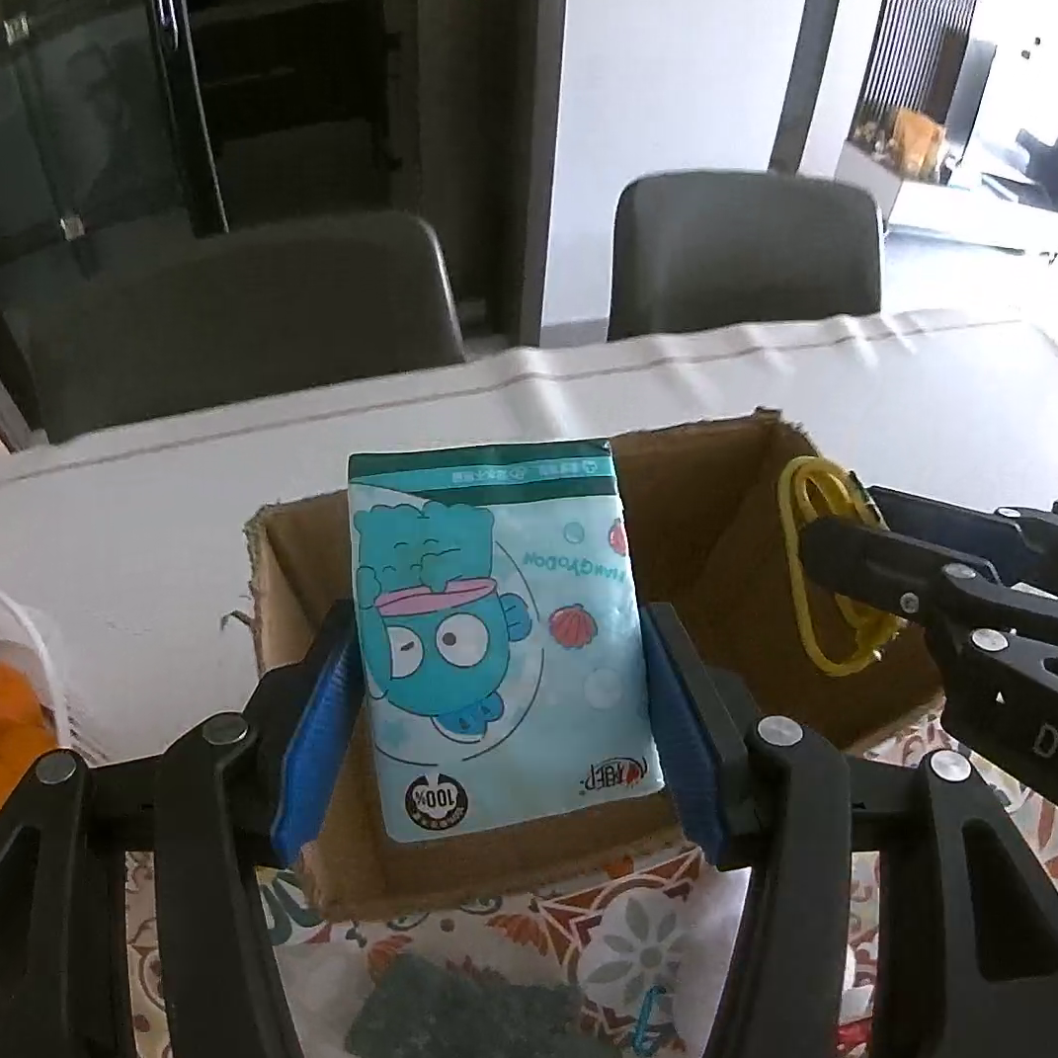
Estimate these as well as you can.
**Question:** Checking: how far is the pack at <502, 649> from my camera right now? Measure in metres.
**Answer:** 0.10

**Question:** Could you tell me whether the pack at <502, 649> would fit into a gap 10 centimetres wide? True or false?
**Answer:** true

